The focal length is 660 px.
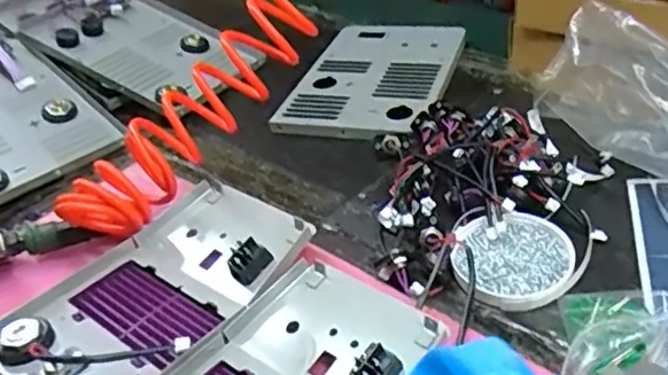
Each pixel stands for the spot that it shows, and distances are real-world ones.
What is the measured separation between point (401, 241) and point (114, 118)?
47.3cm

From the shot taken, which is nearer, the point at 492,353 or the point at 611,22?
the point at 492,353

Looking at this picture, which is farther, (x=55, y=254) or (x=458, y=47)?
(x=458, y=47)

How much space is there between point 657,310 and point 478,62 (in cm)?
46.3

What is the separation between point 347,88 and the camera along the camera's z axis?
0.823m

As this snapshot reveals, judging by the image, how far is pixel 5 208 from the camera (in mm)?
744

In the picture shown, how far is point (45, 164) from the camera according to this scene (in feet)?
2.553

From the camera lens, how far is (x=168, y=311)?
55.5cm

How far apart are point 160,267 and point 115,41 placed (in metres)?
0.500

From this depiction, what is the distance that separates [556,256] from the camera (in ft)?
1.767

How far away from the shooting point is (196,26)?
1.029 meters

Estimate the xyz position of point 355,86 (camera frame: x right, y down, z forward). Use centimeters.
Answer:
(2.7, -12.7, 82.5)

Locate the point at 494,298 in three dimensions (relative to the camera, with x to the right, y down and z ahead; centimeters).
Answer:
(12.5, 8.6, 50.9)

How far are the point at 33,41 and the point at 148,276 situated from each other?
0.508 meters

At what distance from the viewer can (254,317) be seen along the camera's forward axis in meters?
0.518

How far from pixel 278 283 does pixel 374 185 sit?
0.183m

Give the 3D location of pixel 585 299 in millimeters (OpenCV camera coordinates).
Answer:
(192, 86, 494)

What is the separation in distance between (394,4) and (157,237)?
67.7 cm

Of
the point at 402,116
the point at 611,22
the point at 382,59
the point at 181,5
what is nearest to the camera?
the point at 611,22

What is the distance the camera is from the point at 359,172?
0.699m

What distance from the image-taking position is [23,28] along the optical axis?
0.973 metres

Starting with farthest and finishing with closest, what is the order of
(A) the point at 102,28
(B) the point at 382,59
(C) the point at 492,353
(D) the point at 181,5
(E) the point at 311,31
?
(D) the point at 181,5 → (A) the point at 102,28 → (B) the point at 382,59 → (E) the point at 311,31 → (C) the point at 492,353

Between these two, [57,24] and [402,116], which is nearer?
[402,116]
